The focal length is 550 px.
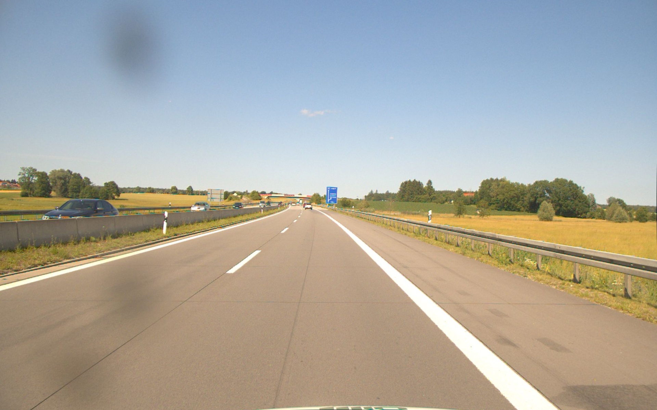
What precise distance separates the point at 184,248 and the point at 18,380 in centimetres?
1407

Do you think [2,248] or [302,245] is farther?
[302,245]

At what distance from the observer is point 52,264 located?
1371cm

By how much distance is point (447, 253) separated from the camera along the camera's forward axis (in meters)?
17.7

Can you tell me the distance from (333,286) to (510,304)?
127 inches

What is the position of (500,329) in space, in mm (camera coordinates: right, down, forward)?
(2072, 1519, 6883)

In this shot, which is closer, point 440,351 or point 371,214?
point 440,351

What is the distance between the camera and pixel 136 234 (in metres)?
22.9

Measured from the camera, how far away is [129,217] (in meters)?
23.4

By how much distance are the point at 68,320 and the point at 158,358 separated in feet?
7.99

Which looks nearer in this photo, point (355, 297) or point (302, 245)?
point (355, 297)

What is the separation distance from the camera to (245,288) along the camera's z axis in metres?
10.1

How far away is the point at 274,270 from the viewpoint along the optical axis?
12783 mm

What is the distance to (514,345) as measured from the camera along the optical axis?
610 centimetres

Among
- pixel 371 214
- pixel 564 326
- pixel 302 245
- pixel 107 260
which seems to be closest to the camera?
pixel 564 326

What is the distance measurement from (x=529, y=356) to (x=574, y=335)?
1.22 m

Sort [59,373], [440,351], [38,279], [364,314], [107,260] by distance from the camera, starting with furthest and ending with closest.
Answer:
[107,260], [38,279], [364,314], [440,351], [59,373]

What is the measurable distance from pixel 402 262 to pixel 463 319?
7.29 metres

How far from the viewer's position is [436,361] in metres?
5.58

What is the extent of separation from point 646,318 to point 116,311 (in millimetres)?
7357

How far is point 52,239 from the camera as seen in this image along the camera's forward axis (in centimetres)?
1643

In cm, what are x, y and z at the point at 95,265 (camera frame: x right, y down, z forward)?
(-586, 150, 1359)

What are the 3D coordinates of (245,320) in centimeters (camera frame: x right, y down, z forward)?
(-115, 148, 719)
